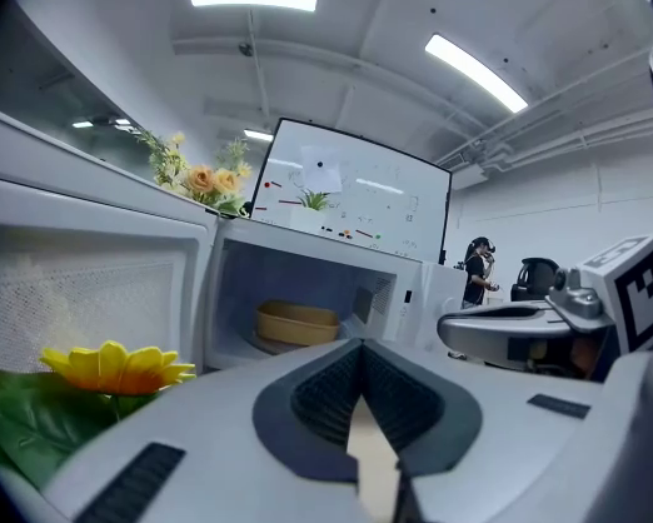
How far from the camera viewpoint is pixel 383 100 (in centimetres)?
231.1

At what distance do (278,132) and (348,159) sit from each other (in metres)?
0.456

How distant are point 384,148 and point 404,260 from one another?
1.053m

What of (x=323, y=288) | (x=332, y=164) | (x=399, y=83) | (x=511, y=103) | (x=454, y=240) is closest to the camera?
(x=323, y=288)

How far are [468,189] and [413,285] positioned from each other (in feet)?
14.066

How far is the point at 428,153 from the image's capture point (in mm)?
3209

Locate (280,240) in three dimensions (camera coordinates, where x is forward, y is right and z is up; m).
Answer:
(0.271, -0.066, 0.029)

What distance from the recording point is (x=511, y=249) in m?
2.221

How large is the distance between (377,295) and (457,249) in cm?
395.8

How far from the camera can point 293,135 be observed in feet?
3.268

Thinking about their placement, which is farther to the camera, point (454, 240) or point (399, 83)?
point (454, 240)

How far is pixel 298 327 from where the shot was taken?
0.339 meters

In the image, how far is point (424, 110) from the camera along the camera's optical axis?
2.105 m

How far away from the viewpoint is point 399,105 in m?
2.298

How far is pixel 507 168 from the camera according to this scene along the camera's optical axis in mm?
2052

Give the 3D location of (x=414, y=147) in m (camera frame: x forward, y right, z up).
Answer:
(3.178, 1.736, 2.348)

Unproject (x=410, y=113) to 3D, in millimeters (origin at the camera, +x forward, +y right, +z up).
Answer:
(2371, 1305, 2445)

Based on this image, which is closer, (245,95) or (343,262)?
(343,262)

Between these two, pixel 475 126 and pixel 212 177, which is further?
pixel 475 126

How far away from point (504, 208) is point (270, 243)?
388.9cm

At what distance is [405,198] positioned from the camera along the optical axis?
1.061 meters

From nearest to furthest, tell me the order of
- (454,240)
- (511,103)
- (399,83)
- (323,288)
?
1. (323,288)
2. (511,103)
3. (399,83)
4. (454,240)

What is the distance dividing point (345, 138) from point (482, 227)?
3.342m
